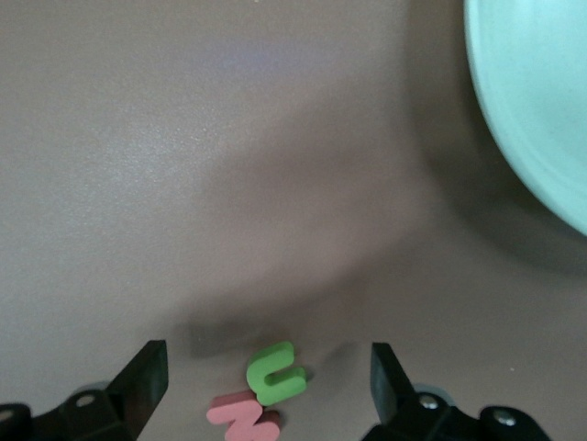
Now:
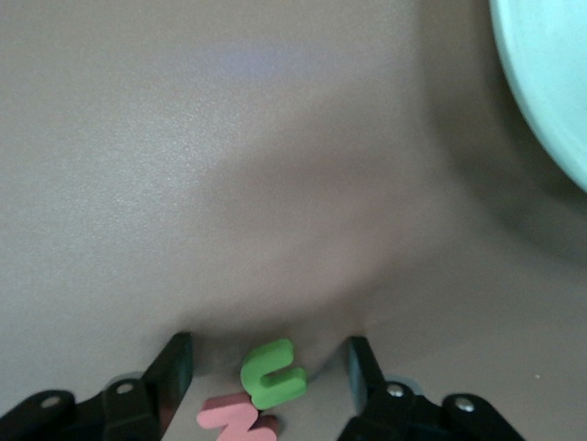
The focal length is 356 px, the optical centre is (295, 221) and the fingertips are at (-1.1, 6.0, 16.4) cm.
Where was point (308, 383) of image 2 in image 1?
[308, 381]
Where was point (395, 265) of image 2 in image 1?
[378, 259]
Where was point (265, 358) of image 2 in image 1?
[269, 359]
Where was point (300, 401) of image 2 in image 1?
[300, 397]
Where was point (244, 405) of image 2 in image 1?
[250, 402]
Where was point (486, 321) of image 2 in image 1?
[465, 319]
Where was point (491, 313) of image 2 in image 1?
[469, 312]
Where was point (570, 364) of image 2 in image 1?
[541, 357]
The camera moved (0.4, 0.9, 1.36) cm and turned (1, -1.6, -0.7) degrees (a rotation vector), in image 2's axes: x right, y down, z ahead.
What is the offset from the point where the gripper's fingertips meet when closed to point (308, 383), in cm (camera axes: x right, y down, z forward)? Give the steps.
In image 1: (308, 381)
Lens distortion: small
With the camera's turn undone = (308, 381) rotated by (-1, 1.6, 0.7) degrees = (316, 389)
Parallax in x = 316 - 308 = 8 px, too small to triangulate
Depth by eye: about 15.4 cm
Right of the camera = (x - centre x) * depth / focal length = (308 - 295) * 15.4 / 356 = 0.6 cm
Down from the camera = (y - centre y) * depth / focal length = (383 - 221) * 15.4 / 356 = 7.0 cm
Offset = (right, down, depth) - fingertips = (0.6, 7.0, 15.4) - (-1.1, 6.0, 16.4) = (1.7, 1.0, -1.0) cm
Between the fingers? yes
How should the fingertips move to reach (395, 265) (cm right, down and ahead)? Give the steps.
In image 1: (378, 259)
Lens distortion: small
With the camera's turn undone = (378, 259) rotated by (-1, 1.6, 0.7) degrees = (388, 267)
Parallax in x = 388 - 395 = -7 px, too small to triangulate
Depth by eye: about 14.4 cm
Right of the camera = (x - centre x) * depth / focal length = (395 - 295) * 14.4 / 356 = 4.0 cm
Down from the camera = (y - centre y) * depth / focal length = (265 - 221) * 14.4 / 356 = 1.8 cm
Offset = (right, down, depth) - fingertips = (4.0, 1.8, 14.4) - (-1.1, 6.0, 16.4) = (5.1, -4.2, -2.0) cm
Between the fingers? no
